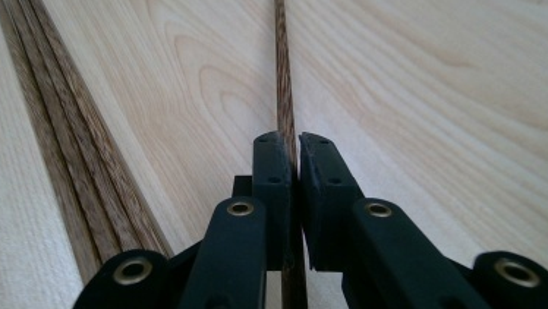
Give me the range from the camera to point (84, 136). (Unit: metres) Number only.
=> 0.137
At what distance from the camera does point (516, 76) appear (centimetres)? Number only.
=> 17.7
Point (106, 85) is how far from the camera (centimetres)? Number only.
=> 15.6
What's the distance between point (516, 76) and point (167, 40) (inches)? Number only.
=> 7.7
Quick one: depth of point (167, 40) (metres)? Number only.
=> 0.177
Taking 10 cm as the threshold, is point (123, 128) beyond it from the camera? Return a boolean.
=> True
